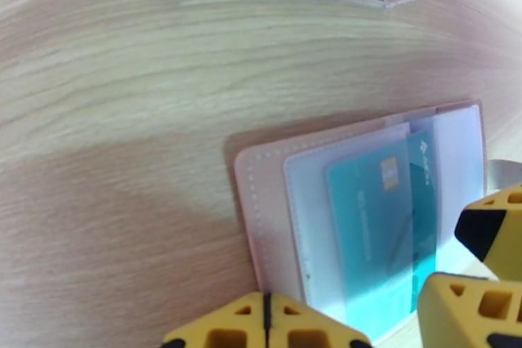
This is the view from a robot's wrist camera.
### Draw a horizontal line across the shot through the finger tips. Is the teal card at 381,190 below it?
No.

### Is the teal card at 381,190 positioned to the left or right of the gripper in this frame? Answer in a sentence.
The teal card at 381,190 is positioned to the gripper's right.

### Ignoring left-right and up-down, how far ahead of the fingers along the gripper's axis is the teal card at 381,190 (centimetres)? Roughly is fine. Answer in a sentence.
Only counting the approach direction, the teal card at 381,190 is forward of the fingertip plane by 3 centimetres.

